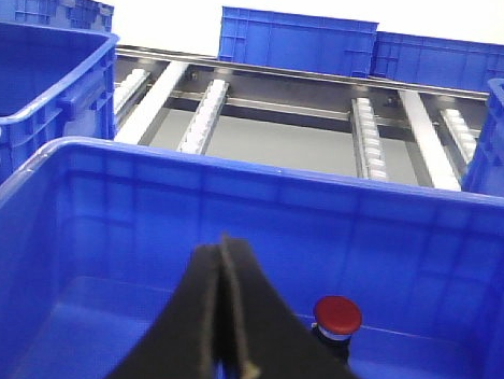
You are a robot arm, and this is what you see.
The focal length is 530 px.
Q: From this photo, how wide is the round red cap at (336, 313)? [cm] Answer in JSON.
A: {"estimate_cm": 3.8}
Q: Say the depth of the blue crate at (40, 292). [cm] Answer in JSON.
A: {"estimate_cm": 48.6}
